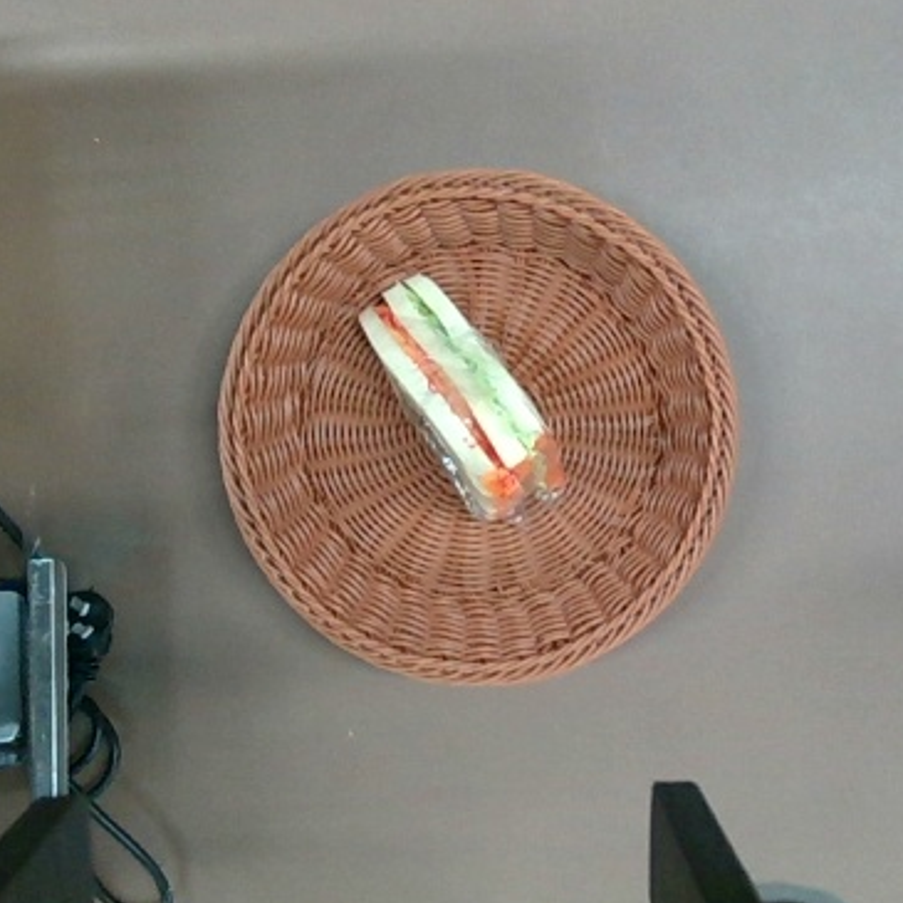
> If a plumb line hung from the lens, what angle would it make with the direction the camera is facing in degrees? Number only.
7
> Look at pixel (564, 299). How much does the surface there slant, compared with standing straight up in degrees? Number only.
88
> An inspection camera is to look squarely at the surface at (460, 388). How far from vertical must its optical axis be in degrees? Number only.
44
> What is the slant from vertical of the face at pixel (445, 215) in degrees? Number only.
30
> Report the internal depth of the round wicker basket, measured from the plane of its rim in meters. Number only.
0.044
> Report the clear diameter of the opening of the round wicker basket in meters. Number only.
0.275
